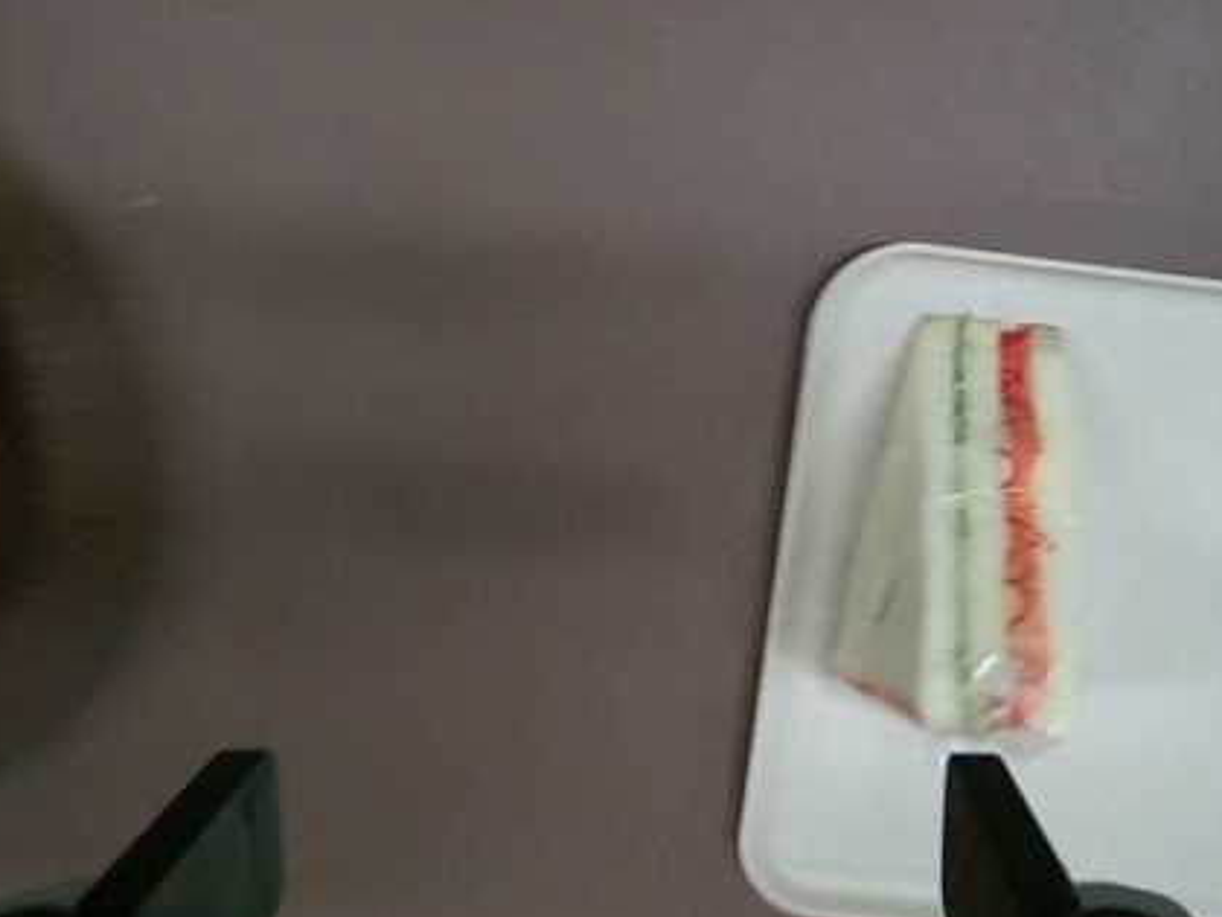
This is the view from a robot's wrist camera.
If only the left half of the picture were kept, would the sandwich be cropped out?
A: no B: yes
B
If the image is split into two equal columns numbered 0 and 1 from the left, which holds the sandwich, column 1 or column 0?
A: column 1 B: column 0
A
